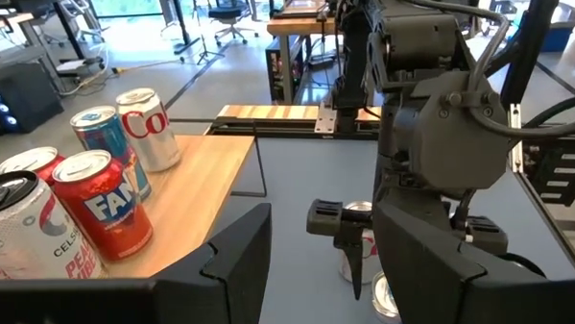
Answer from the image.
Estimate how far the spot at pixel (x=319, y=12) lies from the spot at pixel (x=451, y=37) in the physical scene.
My estimate is 195.7 centimeters.
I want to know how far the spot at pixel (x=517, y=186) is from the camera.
Close to 61.3 centimeters.
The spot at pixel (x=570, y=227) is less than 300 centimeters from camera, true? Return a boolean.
true
